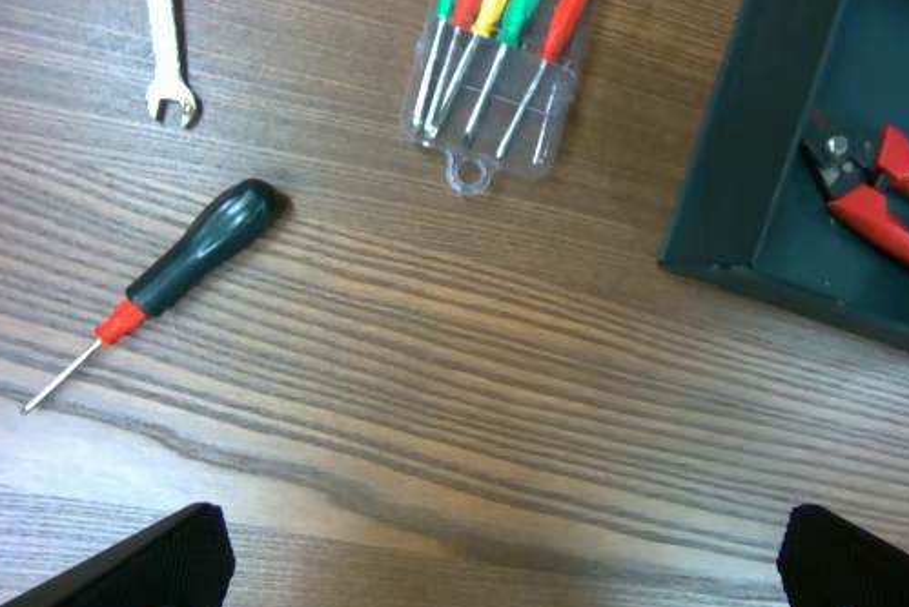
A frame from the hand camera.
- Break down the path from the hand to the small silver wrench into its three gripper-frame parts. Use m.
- 0.148 m left, 0.051 m up and 0.200 m forward
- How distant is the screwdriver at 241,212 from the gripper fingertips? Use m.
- around 0.208 m
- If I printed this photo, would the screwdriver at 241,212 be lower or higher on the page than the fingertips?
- higher
